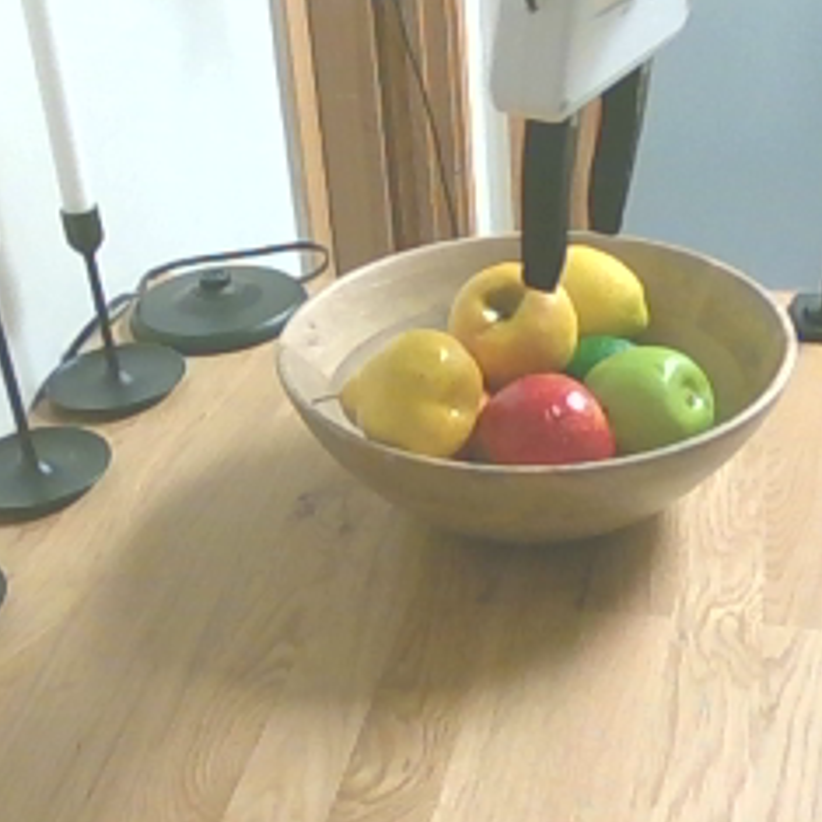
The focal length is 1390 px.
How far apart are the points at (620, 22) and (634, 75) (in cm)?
7.8
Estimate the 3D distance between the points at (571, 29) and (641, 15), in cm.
10.0
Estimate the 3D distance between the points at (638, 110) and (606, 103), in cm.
1.7
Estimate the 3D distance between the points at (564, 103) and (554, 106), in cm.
0.6
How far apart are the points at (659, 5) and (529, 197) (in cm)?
12.2
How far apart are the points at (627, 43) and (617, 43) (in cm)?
1.7
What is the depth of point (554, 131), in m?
0.637
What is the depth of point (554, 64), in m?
0.584
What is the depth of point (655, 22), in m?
0.691
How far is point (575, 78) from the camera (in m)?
0.600
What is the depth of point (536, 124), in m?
0.638
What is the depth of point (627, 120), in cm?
72.8
